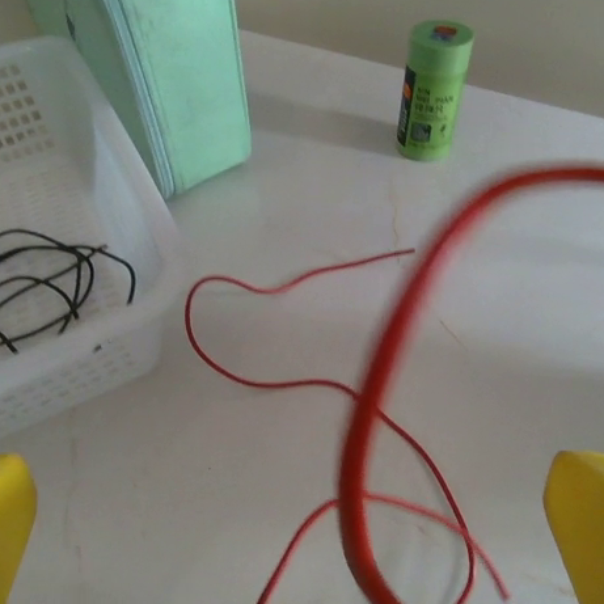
> If the green cylinder located at <440, 43> were pushed farther away from the gripper in the camera view, which side of the gripper would it end up on, right or left?
Right.
> In the picture, is moving to the green cylinder located at <440, 43> from the centre a move towards or away from the right edge?
Towards.
